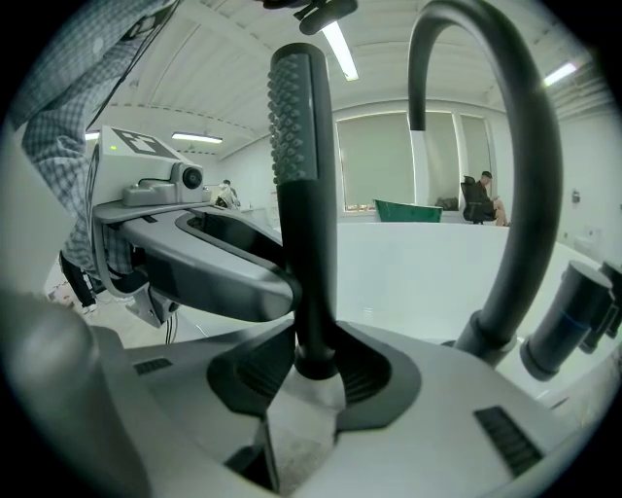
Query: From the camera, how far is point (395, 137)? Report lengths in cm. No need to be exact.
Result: 241 centimetres
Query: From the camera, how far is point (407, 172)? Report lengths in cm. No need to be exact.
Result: 257 centimetres
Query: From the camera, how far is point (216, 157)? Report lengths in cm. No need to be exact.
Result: 419 centimetres
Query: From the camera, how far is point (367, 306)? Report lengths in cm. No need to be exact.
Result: 67 centimetres
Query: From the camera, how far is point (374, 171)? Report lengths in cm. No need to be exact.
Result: 284 centimetres
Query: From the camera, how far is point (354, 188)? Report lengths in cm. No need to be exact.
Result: 313 centimetres
